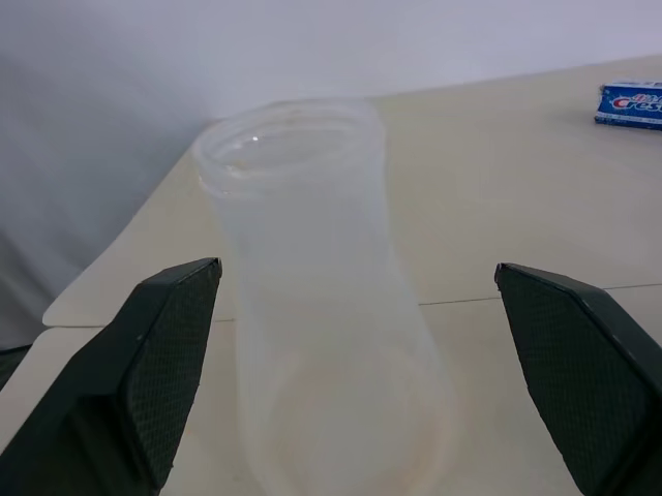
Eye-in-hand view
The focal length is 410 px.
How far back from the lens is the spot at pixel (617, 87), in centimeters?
34.2cm.
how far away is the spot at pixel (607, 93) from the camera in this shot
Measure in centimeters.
34.8cm.
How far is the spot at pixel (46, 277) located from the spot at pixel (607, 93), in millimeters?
967mm.
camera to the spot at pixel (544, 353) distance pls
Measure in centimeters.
8.0cm.
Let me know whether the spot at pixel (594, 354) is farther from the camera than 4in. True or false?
False.
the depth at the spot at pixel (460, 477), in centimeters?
12.5cm.
